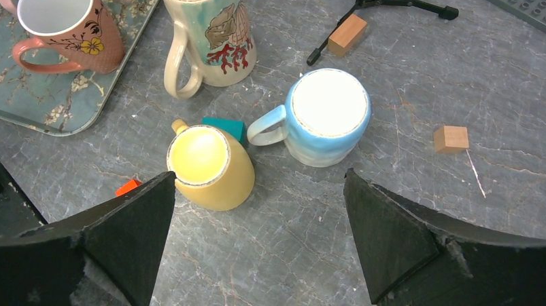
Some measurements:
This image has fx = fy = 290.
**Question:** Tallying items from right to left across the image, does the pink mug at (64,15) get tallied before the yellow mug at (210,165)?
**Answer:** No.

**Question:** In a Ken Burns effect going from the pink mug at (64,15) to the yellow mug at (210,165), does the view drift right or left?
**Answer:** Right.

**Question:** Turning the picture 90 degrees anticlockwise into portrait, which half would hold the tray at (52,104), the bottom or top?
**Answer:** Bottom.

